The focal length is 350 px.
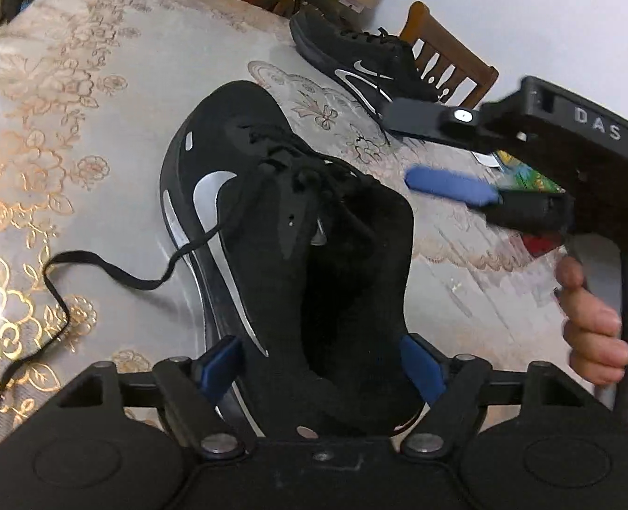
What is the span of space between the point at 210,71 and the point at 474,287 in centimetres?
43.8

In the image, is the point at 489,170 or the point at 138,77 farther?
the point at 489,170

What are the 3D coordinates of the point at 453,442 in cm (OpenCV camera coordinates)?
(2.7, 3.7, 5.7)

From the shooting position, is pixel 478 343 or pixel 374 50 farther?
pixel 374 50

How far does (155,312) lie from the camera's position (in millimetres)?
199

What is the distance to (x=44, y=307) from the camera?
0.16m

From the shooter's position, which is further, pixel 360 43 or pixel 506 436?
pixel 360 43

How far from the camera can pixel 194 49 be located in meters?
0.36

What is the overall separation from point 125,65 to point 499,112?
1.138 feet

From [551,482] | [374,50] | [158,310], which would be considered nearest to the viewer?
[551,482]

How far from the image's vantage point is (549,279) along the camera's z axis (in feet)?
2.30

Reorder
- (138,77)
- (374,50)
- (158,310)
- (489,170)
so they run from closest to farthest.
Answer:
(158,310) → (138,77) → (374,50) → (489,170)

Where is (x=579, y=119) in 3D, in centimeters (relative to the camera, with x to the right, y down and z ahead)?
(9.5, -4.9, 9.1)

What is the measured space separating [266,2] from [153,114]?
1.30 metres

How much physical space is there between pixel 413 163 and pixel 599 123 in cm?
45.1

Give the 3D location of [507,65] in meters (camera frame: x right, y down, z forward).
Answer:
(0.728, -0.725, 1.027)

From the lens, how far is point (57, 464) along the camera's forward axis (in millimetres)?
40

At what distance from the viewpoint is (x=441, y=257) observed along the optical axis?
0.43 m

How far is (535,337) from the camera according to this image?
49.8 cm

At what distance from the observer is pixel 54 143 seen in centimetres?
20.3

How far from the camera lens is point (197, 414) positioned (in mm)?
68

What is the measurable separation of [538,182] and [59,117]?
3.705 feet

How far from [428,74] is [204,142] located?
908 mm
